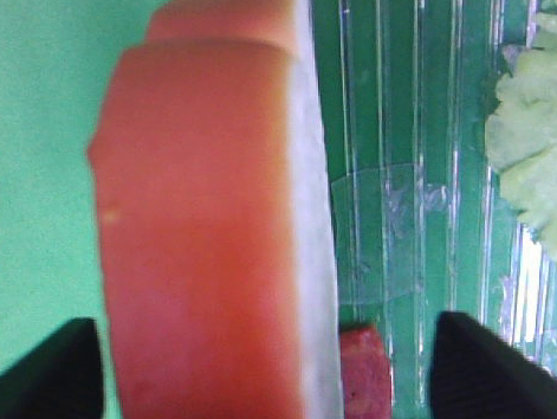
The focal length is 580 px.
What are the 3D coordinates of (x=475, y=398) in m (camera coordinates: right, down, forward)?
(0.033, 0.032, 0.100)

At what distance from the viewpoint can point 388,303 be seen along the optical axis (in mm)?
211

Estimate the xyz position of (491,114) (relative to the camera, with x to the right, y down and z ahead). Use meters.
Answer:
(0.067, -0.030, 0.187)

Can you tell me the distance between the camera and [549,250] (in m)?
0.204

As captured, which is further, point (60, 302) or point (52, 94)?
point (60, 302)

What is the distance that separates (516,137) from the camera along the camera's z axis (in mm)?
189

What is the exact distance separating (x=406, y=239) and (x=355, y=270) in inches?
0.81

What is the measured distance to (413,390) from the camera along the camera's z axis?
8.89 inches

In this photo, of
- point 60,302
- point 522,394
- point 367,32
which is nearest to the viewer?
point 522,394

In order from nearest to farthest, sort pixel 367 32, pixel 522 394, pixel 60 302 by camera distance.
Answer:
1. pixel 522 394
2. pixel 367 32
3. pixel 60 302

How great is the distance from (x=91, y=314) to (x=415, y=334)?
117 mm

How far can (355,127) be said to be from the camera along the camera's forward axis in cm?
18.6

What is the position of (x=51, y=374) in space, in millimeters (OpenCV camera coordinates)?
(-36, 26, 93)

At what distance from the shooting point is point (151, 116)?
55mm

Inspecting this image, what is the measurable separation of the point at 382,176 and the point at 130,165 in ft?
0.484

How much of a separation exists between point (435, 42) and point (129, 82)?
14.1 centimetres

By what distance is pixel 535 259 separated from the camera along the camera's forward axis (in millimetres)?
207

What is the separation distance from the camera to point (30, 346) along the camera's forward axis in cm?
21.1

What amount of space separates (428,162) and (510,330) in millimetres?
74

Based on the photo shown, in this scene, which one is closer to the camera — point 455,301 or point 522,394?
point 522,394

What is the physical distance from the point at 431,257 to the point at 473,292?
0.022m

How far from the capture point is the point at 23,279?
20.0cm
